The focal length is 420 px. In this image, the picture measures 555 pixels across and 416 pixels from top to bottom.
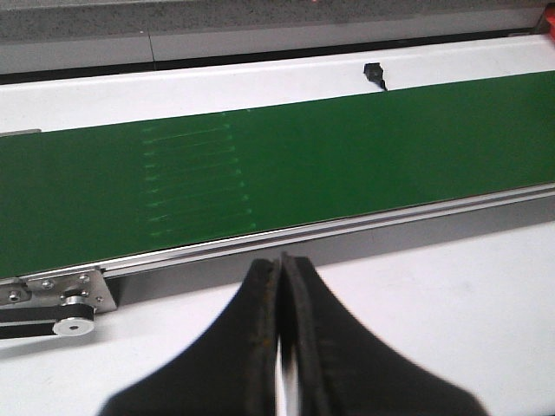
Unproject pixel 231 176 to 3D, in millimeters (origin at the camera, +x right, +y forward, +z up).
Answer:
(-41, 367, 11)

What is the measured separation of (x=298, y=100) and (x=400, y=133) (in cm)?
17.5

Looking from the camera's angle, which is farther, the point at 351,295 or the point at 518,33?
the point at 518,33

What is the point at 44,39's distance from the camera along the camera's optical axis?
50.8 cm

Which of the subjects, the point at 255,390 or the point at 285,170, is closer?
the point at 255,390

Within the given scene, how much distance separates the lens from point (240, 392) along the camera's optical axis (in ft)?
0.199

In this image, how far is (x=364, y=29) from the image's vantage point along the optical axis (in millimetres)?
602

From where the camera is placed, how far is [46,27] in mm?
496

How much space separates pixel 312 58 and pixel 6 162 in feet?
1.330

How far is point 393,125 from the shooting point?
417 mm

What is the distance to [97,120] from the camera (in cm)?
50.6

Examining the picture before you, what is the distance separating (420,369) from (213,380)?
0.032 m

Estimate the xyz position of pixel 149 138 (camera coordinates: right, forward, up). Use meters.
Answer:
(-0.119, 0.393, 0.047)

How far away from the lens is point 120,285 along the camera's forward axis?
1.221ft

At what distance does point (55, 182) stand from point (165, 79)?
0.251 meters

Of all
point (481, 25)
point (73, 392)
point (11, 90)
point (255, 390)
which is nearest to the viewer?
point (255, 390)

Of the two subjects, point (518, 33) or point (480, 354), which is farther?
point (518, 33)

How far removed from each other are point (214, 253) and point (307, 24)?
0.366 metres

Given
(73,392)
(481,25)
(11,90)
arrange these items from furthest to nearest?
(481,25) > (11,90) > (73,392)

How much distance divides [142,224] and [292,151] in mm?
146

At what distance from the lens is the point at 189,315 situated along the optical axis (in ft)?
1.175

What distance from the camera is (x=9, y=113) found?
506 millimetres

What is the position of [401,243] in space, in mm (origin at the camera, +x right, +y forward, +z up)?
(119, 414, -53)
